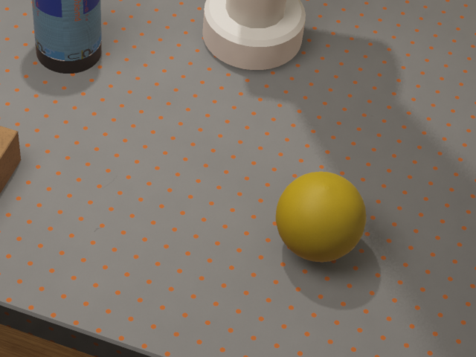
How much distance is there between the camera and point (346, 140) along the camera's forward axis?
0.943 meters

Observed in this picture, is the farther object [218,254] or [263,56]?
[263,56]

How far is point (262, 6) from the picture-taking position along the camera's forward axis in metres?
0.953

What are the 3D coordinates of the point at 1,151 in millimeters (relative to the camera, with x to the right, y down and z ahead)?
(-177, -20, 862)

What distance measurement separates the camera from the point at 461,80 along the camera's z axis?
39.35 inches

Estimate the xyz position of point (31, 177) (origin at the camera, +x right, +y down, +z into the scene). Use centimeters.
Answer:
(-16.1, -0.1, 89.3)

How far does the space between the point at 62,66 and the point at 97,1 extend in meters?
0.068

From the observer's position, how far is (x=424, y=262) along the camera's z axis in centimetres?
86.8

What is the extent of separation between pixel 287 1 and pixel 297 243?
10.33 inches

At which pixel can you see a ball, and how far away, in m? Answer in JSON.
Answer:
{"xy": [320, 216], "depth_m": 0.814}

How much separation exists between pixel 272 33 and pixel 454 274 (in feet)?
0.846

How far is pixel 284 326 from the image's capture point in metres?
0.822

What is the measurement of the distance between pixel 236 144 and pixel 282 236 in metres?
0.123

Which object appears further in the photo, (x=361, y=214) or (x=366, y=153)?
(x=366, y=153)

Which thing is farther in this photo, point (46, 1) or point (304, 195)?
point (46, 1)

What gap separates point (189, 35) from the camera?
1.011m

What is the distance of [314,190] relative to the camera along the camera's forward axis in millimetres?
821

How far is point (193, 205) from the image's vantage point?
34.93 inches
